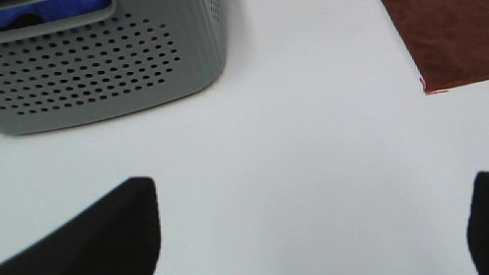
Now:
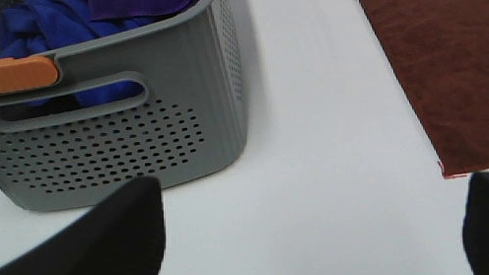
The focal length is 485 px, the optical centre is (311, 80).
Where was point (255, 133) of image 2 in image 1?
[235, 55]
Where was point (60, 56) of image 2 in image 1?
out of view
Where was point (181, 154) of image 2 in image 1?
[157, 73]
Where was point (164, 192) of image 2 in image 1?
[141, 116]
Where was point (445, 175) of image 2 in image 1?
[426, 91]
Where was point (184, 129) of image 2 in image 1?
[158, 47]
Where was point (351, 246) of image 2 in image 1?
[332, 161]
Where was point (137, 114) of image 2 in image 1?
[106, 29]
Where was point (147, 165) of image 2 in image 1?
[121, 84]
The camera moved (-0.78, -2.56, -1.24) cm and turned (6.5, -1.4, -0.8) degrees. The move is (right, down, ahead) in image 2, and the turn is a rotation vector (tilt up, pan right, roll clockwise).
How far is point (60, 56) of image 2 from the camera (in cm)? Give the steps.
In image 1: out of view, so can't triangulate
Depth by eye: about 33.1 cm
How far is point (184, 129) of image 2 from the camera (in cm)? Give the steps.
In image 1: (158, 47)
Lens distortion: small
Without the rotation = (158, 47) rotated by (-6.5, 1.4, 0.8) degrees = (171, 100)
Disparity in y = 100 - 129 = -29 px
Pixels from centre = 100 - 80 = 20 px
Depth = (focal length * move down - pixels from centre * move ahead) / disparity = (485 * (-2.56) - 20 * (-1.24)) / (-29) = (-1241.6 - (-24.8)) / (-29) = -1216.8 / (-29) = 42.0 cm
